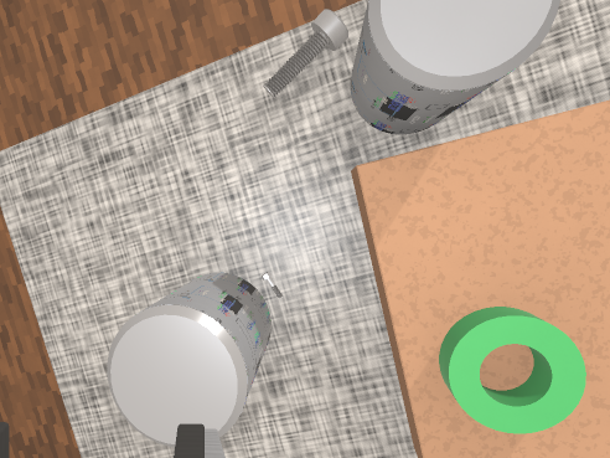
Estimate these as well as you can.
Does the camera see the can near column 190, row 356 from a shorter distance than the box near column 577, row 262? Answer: yes
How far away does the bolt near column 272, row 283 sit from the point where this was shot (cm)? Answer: 30 cm
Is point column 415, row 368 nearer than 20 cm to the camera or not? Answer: no
